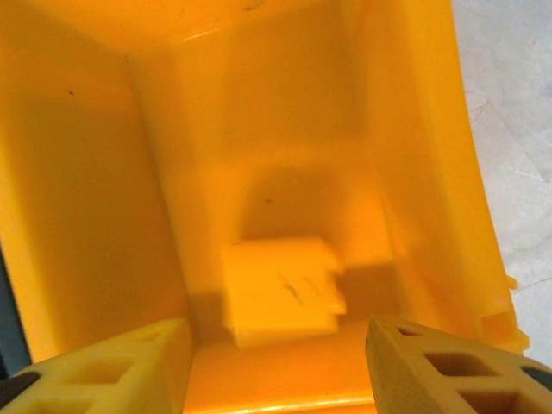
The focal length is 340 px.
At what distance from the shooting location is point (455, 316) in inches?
3.34

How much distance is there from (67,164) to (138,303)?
0.06m

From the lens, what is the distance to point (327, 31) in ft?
0.46

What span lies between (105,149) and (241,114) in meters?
0.06

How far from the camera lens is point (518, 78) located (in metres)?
0.14

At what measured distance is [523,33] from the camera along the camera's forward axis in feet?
0.44

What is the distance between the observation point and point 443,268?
8.5cm

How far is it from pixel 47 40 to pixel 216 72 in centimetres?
6.3

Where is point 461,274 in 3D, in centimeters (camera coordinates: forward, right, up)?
(7.6, 4.3, -1.5)

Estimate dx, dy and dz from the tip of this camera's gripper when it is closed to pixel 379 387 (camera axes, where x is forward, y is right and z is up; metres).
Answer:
(-0.010, 0.025, -0.009)

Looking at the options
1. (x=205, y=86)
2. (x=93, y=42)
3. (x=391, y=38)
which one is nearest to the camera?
(x=391, y=38)

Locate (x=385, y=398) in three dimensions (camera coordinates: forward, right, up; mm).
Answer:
(78, 27, -44)

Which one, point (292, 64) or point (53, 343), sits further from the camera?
point (292, 64)

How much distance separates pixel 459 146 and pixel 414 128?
1.3cm

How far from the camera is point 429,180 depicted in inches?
3.17

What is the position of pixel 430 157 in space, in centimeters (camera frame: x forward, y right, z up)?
(7.6, 3.6, 1.1)

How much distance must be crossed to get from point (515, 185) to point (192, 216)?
0.14m

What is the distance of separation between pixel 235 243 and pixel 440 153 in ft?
0.34

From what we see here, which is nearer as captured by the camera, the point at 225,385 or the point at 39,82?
the point at 39,82

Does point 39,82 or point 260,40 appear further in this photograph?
point 260,40

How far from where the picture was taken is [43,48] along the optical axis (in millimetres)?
106

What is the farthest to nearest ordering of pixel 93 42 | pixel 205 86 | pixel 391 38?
pixel 205 86
pixel 93 42
pixel 391 38

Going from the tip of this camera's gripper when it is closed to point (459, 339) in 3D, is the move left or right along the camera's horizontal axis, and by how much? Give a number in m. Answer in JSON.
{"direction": "right", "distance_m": 0.040}

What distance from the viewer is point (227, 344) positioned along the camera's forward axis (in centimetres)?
16.5

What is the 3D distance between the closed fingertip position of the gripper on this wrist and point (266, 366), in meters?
0.06

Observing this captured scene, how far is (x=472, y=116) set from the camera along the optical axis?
0.14m

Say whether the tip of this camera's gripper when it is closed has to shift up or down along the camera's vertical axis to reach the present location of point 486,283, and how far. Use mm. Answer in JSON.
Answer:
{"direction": "up", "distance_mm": 18}
